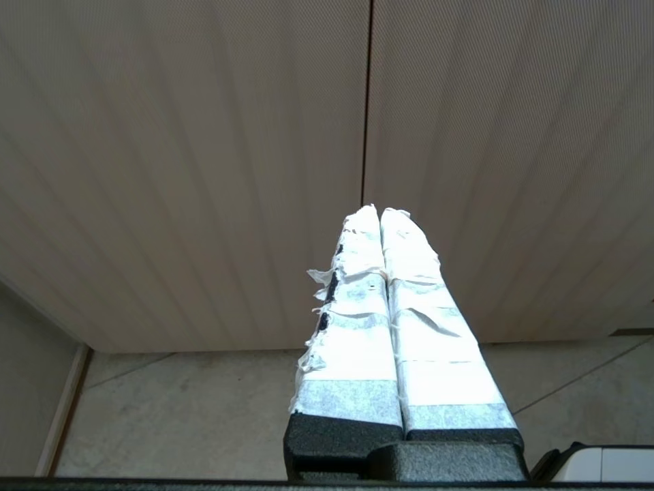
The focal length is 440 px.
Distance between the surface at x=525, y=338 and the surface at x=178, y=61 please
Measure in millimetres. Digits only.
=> 650
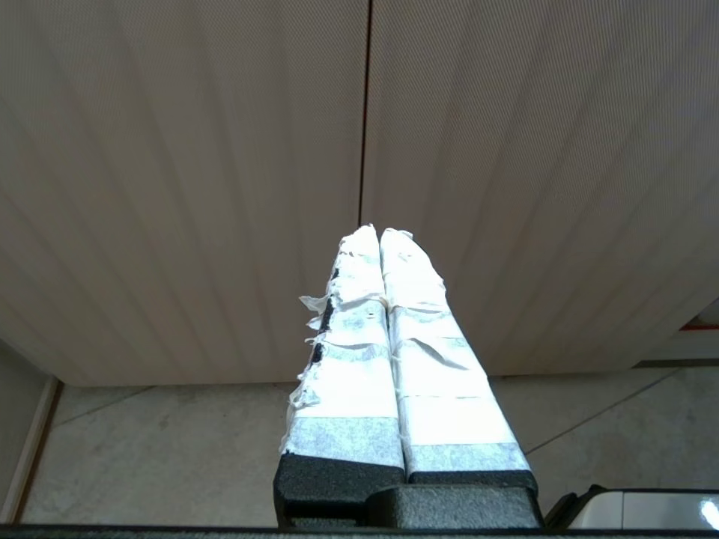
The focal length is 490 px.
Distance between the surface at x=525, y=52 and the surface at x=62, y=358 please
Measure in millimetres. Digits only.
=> 630
